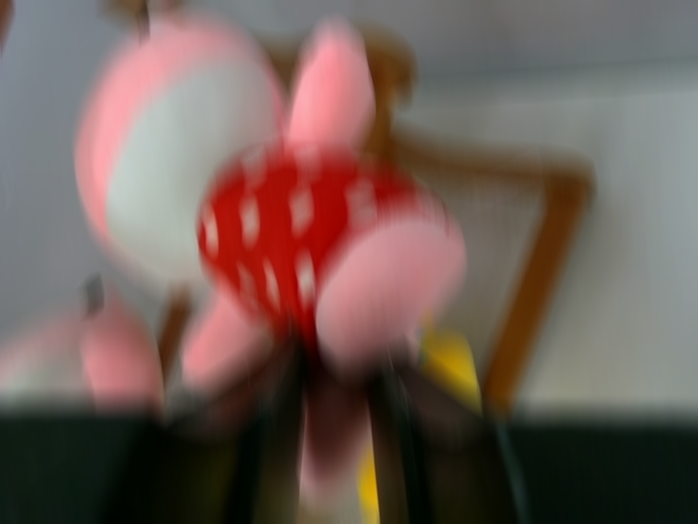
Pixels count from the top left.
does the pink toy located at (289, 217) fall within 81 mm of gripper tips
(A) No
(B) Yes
(B) Yes
